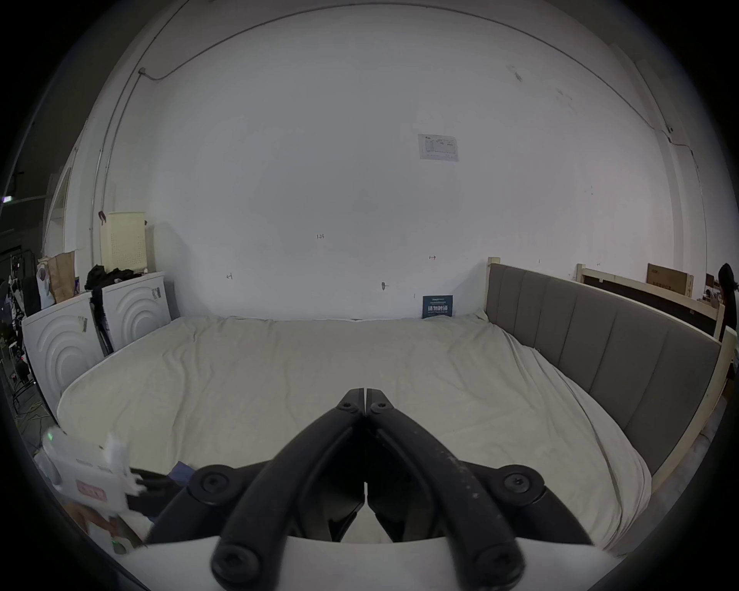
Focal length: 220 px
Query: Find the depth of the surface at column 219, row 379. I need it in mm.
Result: 576
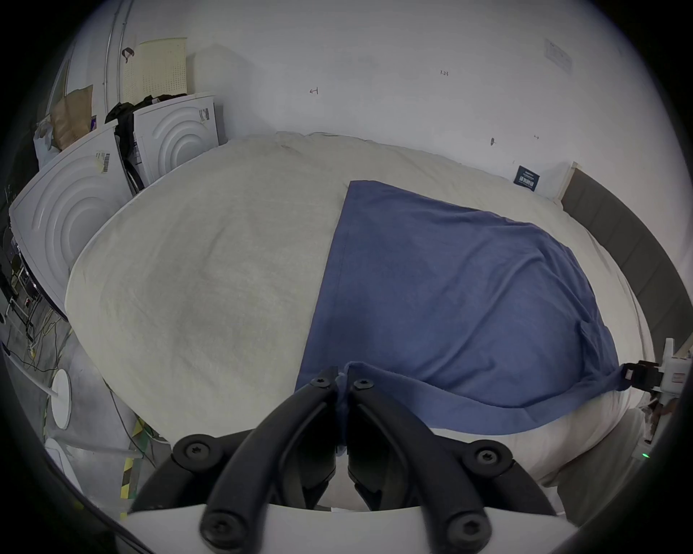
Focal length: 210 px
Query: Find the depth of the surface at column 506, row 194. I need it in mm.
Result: 587
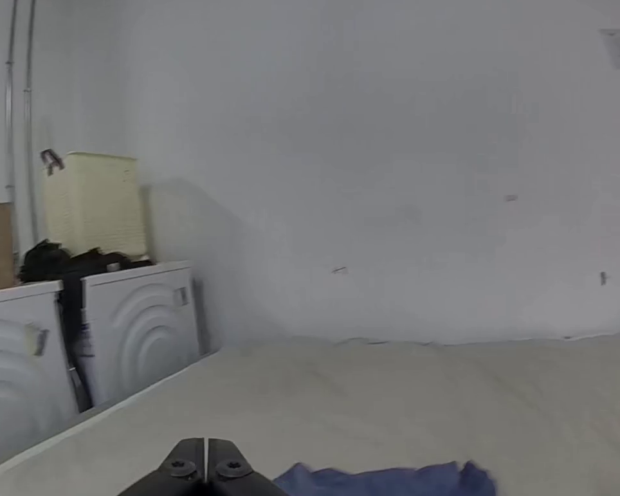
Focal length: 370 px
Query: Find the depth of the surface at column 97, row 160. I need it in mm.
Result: 1297
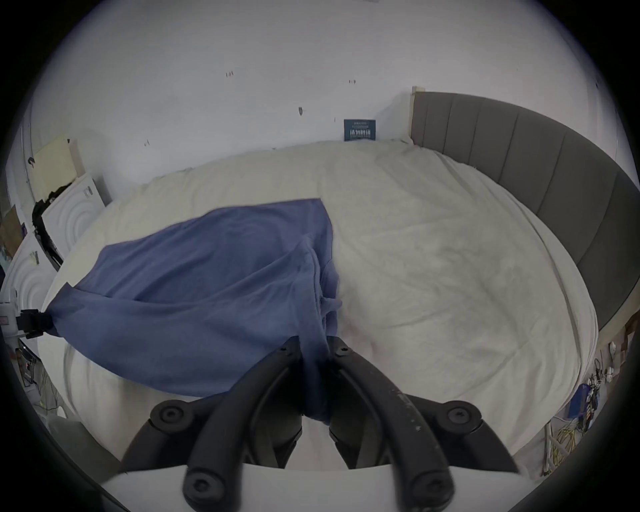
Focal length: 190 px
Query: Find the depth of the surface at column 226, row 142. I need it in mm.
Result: 838
